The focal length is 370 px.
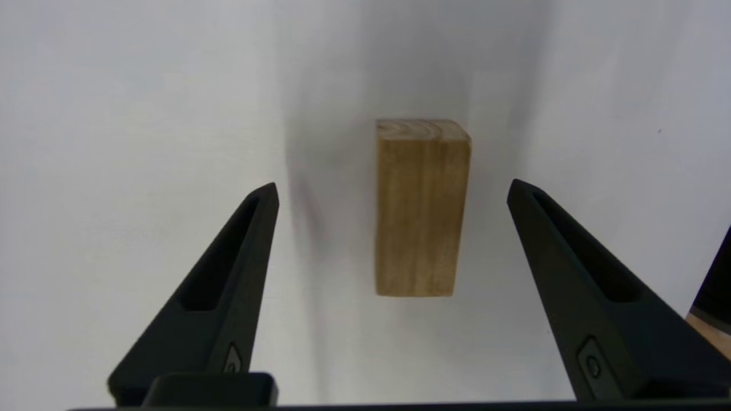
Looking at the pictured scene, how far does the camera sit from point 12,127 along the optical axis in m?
0.133

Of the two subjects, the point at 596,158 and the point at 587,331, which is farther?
the point at 596,158

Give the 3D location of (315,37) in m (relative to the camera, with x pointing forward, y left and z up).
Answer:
(0.121, 0.018, 0.057)

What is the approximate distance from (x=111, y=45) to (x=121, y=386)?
114 mm

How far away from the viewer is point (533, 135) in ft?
0.450

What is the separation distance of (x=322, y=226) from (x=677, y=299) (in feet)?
0.558

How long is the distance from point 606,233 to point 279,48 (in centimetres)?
15.0

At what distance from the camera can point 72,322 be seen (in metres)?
0.175

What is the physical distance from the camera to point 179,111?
13.1 centimetres

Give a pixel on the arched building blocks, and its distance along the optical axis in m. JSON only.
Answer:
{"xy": [421, 210], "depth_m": 0.122}

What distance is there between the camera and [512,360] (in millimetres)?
188

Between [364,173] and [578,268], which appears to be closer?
[578,268]

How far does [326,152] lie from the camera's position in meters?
0.139

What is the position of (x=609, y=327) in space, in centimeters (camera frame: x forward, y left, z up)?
(6.9, -4.5, -2.2)

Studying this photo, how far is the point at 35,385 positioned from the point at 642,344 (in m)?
0.269

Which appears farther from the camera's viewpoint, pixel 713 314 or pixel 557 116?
pixel 713 314

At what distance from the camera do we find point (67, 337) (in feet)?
0.587

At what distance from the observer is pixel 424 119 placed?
134mm
